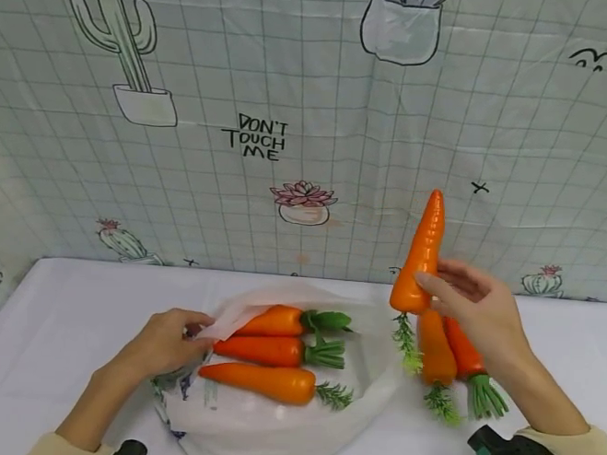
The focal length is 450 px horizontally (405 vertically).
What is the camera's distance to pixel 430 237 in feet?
1.535

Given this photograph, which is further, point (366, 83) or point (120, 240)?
point (120, 240)

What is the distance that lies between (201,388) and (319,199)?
0.295 m

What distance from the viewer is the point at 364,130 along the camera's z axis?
0.484 meters

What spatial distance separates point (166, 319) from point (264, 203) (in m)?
0.195

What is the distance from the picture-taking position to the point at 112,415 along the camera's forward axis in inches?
15.88

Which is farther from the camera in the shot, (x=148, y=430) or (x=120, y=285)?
(x=120, y=285)

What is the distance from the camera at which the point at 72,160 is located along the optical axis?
21.63 inches

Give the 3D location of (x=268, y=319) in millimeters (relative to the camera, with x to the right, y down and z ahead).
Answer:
(-44, 130, 571)

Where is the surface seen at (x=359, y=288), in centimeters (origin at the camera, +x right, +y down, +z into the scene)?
(8.4, 10.2, 66.9)

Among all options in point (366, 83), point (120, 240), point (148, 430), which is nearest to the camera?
point (366, 83)

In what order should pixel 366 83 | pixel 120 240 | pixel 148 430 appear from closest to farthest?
pixel 366 83, pixel 148 430, pixel 120 240

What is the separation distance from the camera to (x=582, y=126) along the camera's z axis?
45.1 centimetres

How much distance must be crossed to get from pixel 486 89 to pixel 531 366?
288mm

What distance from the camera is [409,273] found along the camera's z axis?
457 millimetres

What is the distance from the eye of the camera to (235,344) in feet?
1.846

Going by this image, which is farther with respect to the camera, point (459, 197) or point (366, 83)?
point (459, 197)

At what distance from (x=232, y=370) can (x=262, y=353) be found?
41 millimetres

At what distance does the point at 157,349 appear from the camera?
468 mm

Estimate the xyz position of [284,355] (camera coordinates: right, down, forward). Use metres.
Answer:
(-0.024, 0.177, 0.551)

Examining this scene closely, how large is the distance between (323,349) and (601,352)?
1.320ft

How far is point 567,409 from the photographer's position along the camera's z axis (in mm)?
357

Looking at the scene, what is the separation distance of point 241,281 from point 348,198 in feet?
0.796
